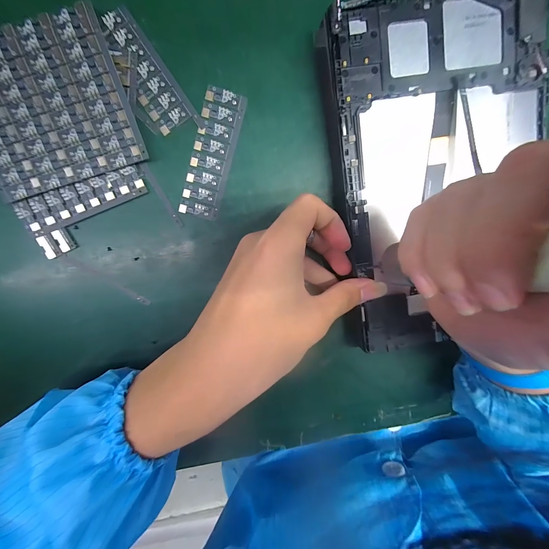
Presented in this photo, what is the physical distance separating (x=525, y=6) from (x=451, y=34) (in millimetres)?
52

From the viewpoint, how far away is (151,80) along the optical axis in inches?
7.29

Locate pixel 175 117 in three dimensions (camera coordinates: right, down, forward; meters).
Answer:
(-0.075, -0.119, 0.190)

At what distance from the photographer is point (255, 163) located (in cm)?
20.0

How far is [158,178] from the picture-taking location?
19.7cm

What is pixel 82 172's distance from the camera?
0.186 meters

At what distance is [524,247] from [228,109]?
19.9 cm

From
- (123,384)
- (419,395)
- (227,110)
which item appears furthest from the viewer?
(419,395)

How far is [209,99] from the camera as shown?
190 mm

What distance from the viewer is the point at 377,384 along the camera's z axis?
23.5 cm

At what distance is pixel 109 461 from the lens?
130 mm

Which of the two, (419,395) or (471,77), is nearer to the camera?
(471,77)

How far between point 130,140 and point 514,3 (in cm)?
28.2

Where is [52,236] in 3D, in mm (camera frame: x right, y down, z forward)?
(-172, -29, 195)

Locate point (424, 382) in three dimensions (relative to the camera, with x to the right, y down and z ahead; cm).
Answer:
(14.2, 10.2, 23.7)

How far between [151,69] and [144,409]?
232mm

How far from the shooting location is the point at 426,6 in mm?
168

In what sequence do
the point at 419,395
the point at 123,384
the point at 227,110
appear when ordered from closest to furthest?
the point at 123,384 → the point at 227,110 → the point at 419,395

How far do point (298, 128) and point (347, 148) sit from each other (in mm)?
46

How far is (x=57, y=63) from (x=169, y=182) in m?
0.103

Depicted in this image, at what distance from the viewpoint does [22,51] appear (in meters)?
0.172

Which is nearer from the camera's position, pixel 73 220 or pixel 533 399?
pixel 533 399
